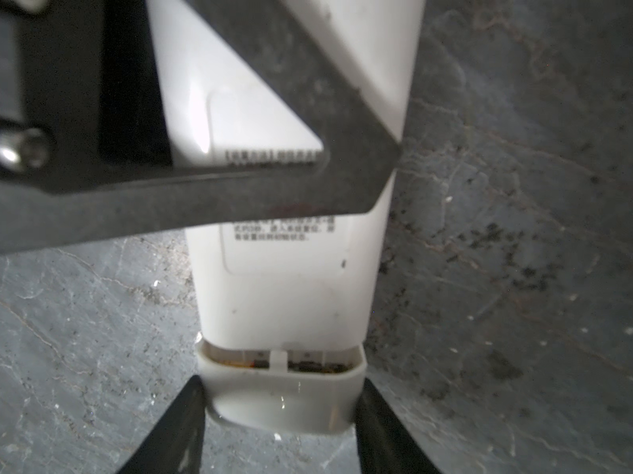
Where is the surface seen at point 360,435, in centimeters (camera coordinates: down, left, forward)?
(6.2, -1.4, 9.0)

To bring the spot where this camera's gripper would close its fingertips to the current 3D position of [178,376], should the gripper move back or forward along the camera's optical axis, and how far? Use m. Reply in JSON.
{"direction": "forward", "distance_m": 0.025}

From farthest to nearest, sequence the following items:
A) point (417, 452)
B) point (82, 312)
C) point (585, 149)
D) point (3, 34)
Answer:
1. point (82, 312)
2. point (585, 149)
3. point (417, 452)
4. point (3, 34)

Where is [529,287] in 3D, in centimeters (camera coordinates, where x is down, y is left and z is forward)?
(1.7, -7.3, 10.3)

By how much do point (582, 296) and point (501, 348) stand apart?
3.0 centimetres

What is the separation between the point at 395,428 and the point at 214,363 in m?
0.054

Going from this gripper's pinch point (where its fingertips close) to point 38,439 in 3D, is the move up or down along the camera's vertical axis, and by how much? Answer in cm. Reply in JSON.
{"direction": "down", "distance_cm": 5.9}

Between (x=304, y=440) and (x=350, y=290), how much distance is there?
85 mm

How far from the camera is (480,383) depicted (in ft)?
0.358

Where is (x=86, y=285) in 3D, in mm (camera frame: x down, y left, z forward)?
(22, 112, 116)

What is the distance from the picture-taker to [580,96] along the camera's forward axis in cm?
9.4

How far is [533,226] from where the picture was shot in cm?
10.0

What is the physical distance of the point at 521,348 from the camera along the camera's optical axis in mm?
106

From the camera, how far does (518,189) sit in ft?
0.324

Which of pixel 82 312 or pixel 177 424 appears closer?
pixel 177 424

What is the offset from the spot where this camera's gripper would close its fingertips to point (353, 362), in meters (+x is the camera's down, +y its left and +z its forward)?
(-0.013, -0.025, -0.006)

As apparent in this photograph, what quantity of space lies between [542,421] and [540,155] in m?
0.090

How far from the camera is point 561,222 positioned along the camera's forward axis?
100mm

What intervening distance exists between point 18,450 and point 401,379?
0.220 meters

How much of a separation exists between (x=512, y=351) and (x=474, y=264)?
0.111ft

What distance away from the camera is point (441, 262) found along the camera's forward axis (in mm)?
103

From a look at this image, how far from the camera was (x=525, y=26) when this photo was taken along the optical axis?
0.303 feet

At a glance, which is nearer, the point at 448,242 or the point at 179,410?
the point at 179,410

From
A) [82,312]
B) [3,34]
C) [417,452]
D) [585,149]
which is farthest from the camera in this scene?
[82,312]

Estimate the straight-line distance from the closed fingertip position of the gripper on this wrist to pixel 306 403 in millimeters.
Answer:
15

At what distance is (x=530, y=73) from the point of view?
0.094 meters
